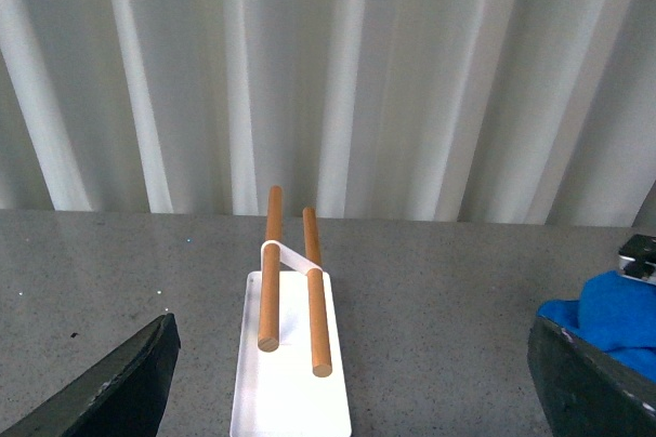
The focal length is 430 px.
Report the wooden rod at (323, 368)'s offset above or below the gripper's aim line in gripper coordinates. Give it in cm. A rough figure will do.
Down by 17 centimeters

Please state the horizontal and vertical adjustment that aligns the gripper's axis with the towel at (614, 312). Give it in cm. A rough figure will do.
Right by 25 centimeters; down by 17 centimeters

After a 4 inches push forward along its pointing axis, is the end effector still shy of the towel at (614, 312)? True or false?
True

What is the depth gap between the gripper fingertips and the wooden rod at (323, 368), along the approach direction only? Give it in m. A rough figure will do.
0.15 meters

